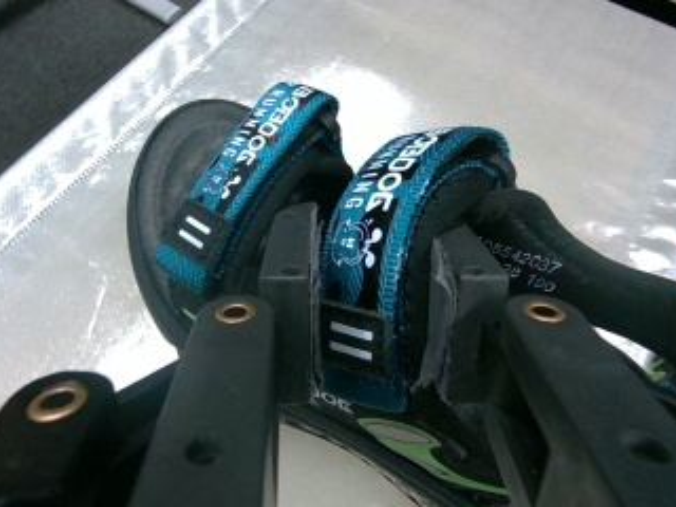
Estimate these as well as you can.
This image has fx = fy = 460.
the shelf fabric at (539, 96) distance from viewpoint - 23.0 centimetres
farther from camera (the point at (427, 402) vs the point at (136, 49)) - the point at (136, 49)
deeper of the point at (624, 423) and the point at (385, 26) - the point at (385, 26)
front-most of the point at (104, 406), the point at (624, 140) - the point at (104, 406)
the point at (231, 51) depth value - 23.7 centimetres
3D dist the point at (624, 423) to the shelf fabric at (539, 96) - 21.2 centimetres
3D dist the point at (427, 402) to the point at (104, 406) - 6.0 centimetres
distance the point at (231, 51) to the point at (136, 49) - 131.3 centimetres
